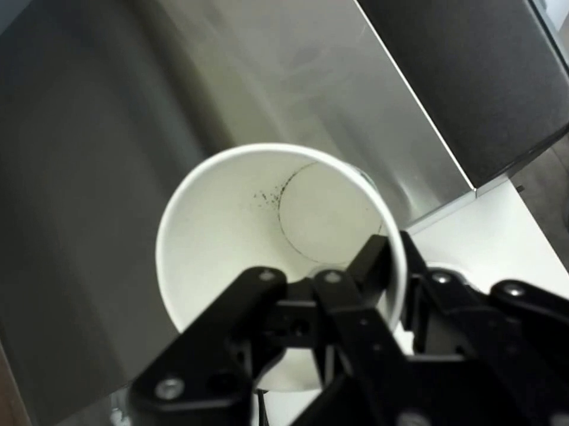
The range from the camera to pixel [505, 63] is 0.26 m.
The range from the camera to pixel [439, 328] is 0.11 m.
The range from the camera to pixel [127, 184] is 0.39 m.
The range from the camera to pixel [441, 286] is 0.12 m.
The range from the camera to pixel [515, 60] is 0.26 m.
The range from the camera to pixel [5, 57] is 0.46 m.
